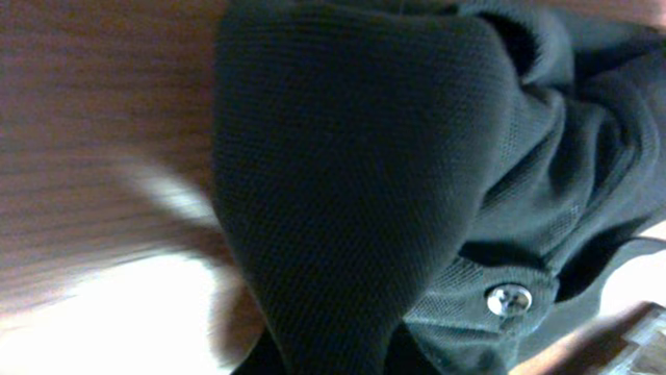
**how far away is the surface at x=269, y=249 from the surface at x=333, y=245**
approx 14 millimeters

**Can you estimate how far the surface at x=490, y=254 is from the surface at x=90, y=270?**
roughly 126 millimeters

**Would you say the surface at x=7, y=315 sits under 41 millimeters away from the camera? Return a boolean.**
false

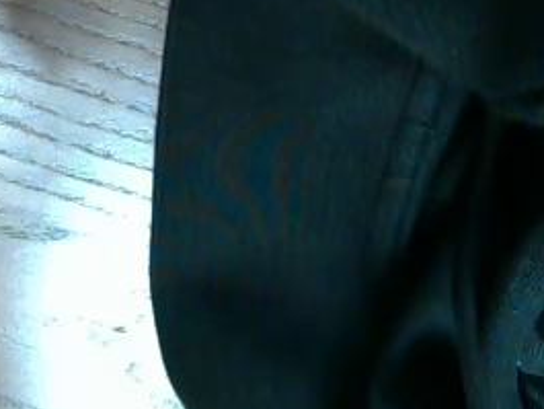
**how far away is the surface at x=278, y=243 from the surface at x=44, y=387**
approx 87 millimeters

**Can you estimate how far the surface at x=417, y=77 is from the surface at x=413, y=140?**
roughly 16 millimeters

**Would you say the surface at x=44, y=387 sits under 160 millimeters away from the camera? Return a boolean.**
false

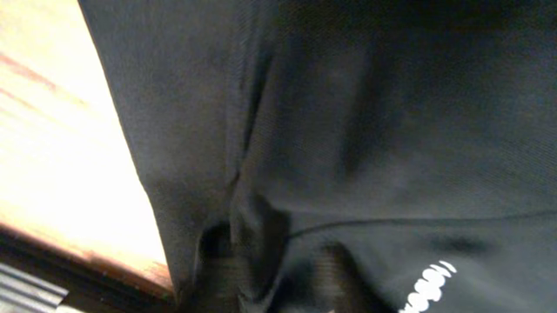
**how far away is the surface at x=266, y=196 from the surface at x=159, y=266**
approx 111 millimeters

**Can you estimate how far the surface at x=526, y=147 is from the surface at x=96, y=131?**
roughly 197 millimeters

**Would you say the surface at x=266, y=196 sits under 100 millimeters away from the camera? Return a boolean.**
false

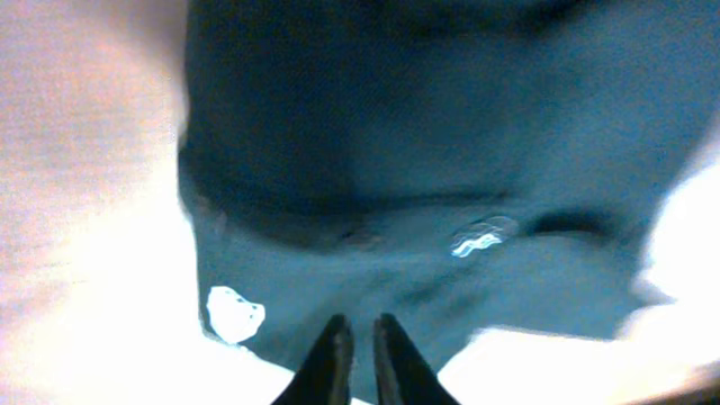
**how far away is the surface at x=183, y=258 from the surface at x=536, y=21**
approx 180 millimeters

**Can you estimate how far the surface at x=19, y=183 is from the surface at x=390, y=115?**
roughly 149 millimeters

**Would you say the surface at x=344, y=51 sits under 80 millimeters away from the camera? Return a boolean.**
false

